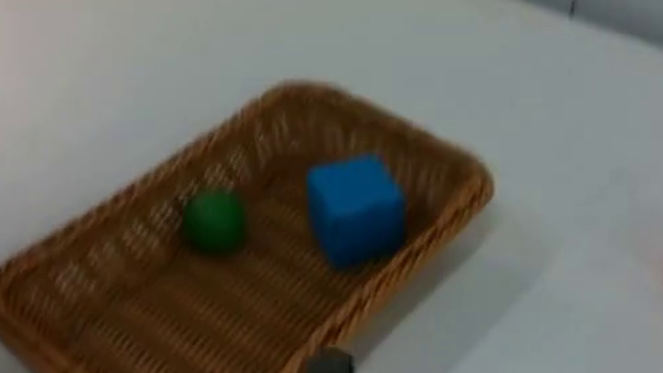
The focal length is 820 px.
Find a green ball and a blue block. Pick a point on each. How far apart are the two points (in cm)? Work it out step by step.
Green ball: pixel (212, 216), depth ≈ 53.8 cm
Blue block: pixel (356, 203), depth ≈ 51.7 cm
Difference across the image ≈ 9.5 cm
Depth difference = 53.8 - 51.7 = 2.1 cm
Distance = √(difference across the image² + depth difference²) = √(9.5² + 2.1²) = 9.7 cm
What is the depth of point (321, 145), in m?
0.62
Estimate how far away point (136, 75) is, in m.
0.75
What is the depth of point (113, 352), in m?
0.50
